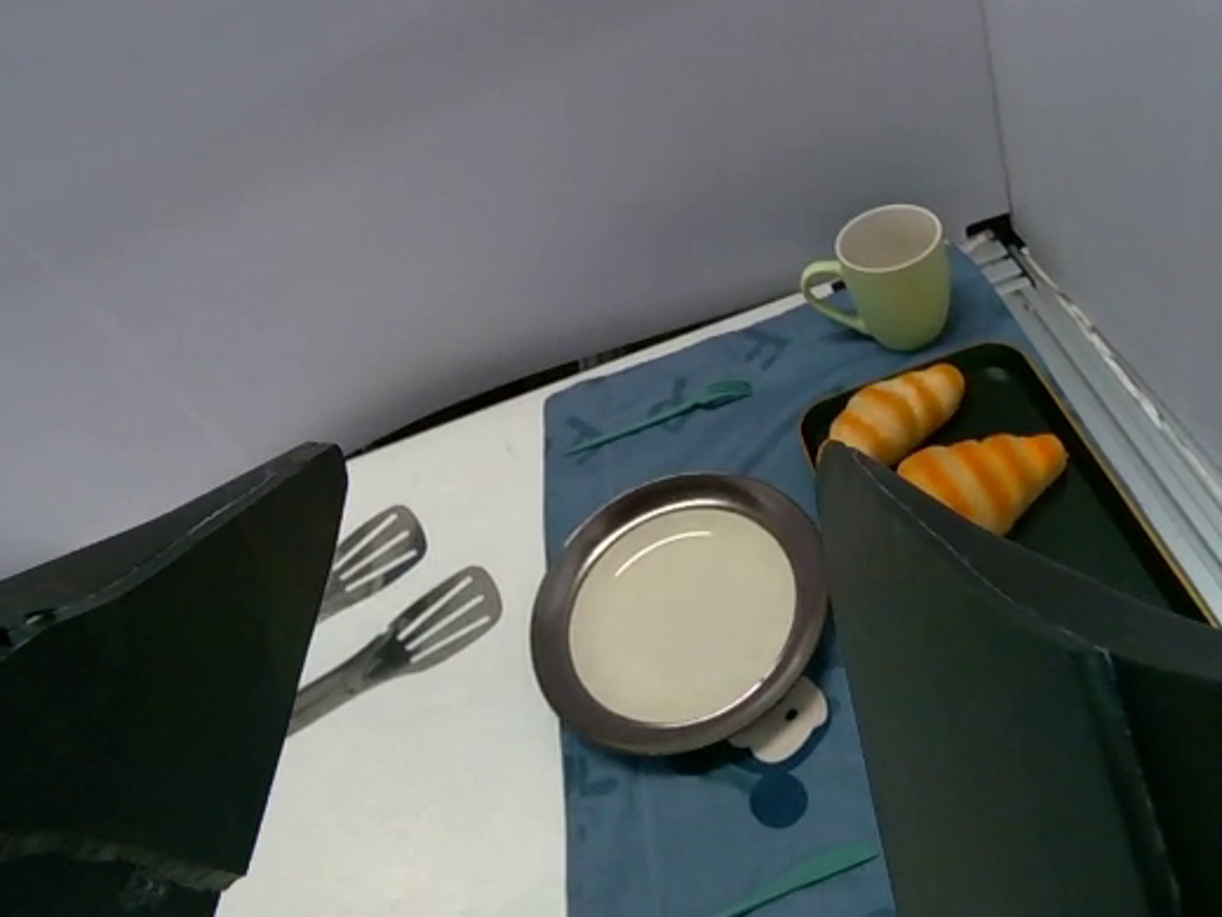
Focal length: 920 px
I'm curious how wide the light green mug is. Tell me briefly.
Something like 9.9 centimetres.
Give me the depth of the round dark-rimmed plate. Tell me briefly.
Roughly 64.5 centimetres.
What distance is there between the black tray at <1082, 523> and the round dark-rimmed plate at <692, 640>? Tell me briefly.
approx 27.3 centimetres
